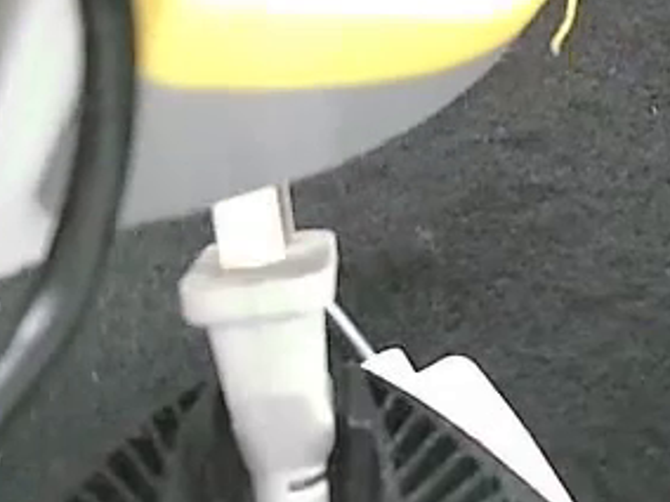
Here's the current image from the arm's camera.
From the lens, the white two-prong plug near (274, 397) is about 122 mm away.
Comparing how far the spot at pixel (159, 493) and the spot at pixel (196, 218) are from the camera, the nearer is the spot at pixel (159, 493).
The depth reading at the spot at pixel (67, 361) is 199 mm.
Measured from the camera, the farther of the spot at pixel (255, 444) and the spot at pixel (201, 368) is the spot at pixel (201, 368).
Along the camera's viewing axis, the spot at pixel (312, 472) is 127 mm out.
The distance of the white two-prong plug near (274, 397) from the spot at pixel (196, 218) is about 94 mm.
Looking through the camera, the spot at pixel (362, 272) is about 207 mm away.
